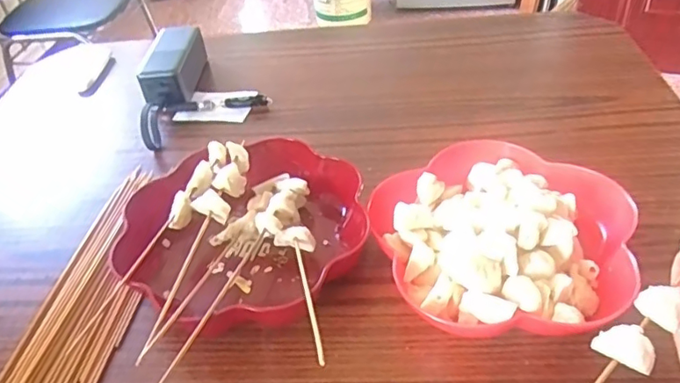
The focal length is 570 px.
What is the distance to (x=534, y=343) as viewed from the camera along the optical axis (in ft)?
1.34

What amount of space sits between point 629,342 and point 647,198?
24.7 cm

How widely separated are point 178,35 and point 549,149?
477 mm

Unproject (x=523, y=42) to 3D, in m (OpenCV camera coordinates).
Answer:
(0.240, -0.195, 0.741)

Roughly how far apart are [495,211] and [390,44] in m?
0.41

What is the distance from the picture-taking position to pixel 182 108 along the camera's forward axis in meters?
0.69

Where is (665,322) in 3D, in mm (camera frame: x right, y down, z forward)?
(183, 74, 319)

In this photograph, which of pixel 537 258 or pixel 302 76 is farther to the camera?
pixel 302 76

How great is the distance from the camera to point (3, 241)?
0.53 meters

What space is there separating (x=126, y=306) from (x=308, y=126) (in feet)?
0.93

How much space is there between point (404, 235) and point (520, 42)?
41.1 centimetres

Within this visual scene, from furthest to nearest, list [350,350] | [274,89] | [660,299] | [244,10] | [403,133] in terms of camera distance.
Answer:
[244,10]
[274,89]
[403,133]
[350,350]
[660,299]

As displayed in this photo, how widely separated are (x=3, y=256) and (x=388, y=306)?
0.36 m

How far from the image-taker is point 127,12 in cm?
187.4

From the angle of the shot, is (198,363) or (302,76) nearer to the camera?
(198,363)

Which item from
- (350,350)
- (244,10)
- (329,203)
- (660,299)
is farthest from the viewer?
(244,10)

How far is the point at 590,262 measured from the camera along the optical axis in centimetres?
44.0

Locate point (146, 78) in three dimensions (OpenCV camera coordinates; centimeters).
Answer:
(-22.7, -13.2, 66.3)

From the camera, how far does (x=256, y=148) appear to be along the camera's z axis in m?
0.55

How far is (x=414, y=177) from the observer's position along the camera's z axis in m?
0.51

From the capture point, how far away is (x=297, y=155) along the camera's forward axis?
53.9cm

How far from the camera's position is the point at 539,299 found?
392mm
